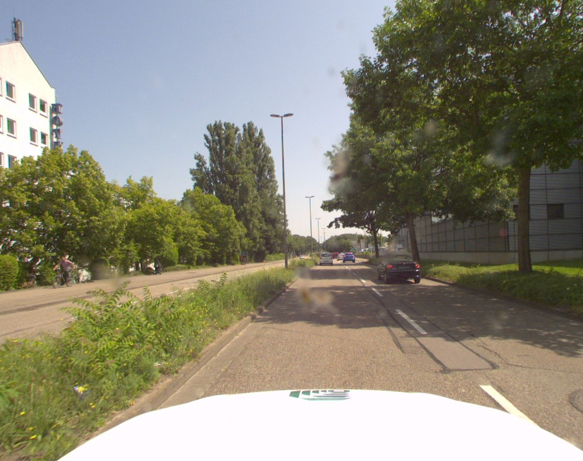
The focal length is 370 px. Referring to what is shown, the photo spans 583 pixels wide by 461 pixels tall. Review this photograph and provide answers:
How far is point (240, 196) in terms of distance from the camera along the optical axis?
240ft

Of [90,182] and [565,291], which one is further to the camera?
[90,182]

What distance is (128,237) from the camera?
104 feet

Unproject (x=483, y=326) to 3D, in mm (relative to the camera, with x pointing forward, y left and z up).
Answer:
(7508, -4057, -1989)

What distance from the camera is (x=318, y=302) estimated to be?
461 inches

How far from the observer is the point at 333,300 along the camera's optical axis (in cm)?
1220

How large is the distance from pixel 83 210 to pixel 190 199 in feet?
91.1

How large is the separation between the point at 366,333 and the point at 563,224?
26.4 m

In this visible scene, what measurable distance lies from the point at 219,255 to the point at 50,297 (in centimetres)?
3505

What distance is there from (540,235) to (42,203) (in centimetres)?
3337

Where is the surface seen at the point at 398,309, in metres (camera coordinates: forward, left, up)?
(10.22, -3.04, -2.19)

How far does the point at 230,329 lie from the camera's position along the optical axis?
7183 millimetres

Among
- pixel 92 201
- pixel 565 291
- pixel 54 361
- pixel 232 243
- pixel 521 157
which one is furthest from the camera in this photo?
pixel 232 243

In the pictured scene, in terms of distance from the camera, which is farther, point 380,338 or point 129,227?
point 129,227

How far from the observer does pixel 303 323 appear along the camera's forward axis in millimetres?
8313

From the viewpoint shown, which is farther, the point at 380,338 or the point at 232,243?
the point at 232,243

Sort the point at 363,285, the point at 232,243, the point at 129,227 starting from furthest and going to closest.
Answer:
the point at 232,243 > the point at 129,227 > the point at 363,285

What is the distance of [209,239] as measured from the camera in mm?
49667

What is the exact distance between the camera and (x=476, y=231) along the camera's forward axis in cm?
3230

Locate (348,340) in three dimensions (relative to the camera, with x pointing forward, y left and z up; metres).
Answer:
(6.61, -1.05, -1.96)

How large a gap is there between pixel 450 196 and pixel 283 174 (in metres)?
12.1

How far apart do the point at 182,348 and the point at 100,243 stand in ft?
76.6

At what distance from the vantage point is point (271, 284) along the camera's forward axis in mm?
13581
